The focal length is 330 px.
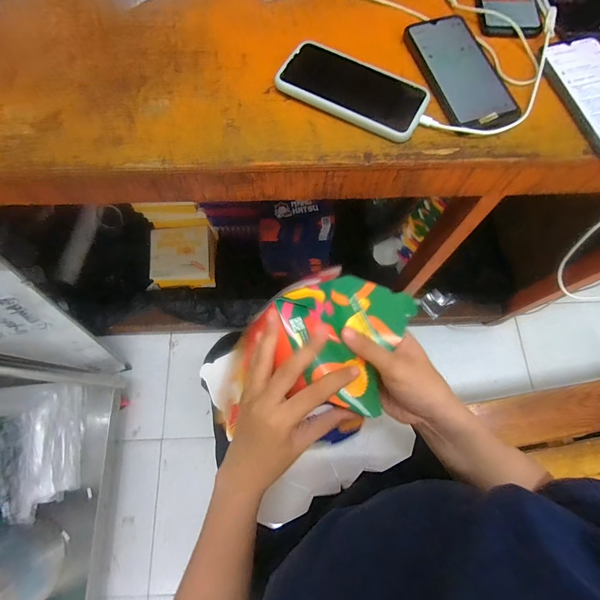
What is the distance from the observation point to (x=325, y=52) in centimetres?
41.0

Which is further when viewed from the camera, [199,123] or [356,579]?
[199,123]

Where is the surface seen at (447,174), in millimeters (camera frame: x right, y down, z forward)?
(174, -148, 391)

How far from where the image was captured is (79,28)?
1.440 feet

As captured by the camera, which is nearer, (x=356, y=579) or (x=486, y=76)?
(x=356, y=579)

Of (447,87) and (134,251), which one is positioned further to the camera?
(134,251)

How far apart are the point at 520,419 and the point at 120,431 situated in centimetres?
108.8

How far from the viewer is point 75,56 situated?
423mm

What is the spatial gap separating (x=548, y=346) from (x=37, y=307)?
5.494ft

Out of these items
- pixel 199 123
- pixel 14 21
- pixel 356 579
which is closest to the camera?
pixel 356 579

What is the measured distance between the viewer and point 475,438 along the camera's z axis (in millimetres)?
301

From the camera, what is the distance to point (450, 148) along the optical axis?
376 mm

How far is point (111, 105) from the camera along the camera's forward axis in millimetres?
396

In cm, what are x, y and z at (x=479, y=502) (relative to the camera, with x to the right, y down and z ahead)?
(13.9, 15.8, 25.8)

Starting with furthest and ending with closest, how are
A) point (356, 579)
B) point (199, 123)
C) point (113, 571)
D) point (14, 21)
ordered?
point (113, 571) → point (14, 21) → point (199, 123) → point (356, 579)

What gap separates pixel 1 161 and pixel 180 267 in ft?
2.217

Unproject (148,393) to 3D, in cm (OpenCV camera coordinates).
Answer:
(-50.9, 31.5, 111.5)

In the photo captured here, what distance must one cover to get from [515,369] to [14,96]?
1.436 metres

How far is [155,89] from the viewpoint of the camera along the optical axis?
0.404m

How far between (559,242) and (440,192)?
2.192 ft

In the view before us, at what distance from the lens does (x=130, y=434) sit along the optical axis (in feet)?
3.463

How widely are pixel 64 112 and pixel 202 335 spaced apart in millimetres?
865

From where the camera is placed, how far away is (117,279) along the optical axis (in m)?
1.116
